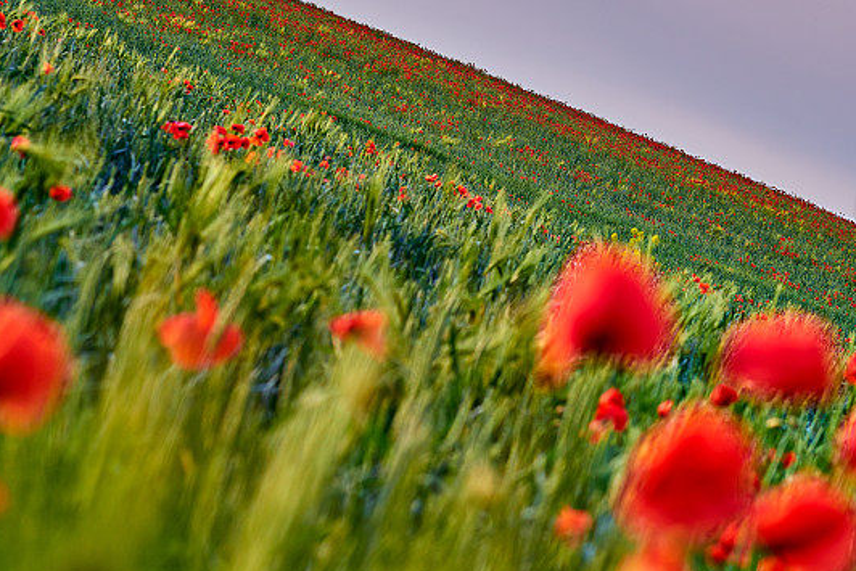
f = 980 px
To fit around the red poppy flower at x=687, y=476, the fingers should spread 7.0 cm.
